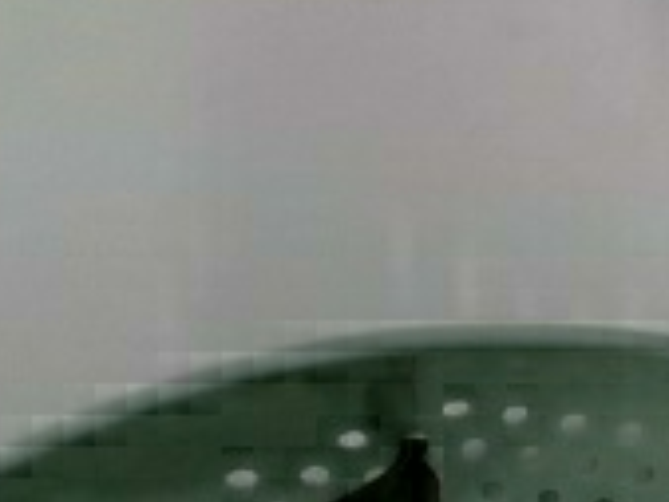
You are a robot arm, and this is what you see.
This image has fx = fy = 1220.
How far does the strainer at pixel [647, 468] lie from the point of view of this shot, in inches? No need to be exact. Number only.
7
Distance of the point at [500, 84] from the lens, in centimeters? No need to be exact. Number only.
19
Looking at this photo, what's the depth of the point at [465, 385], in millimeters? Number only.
192
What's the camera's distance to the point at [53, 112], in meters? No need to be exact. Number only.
0.20
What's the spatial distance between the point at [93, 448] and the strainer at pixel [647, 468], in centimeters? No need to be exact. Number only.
9
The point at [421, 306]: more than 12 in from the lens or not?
No.
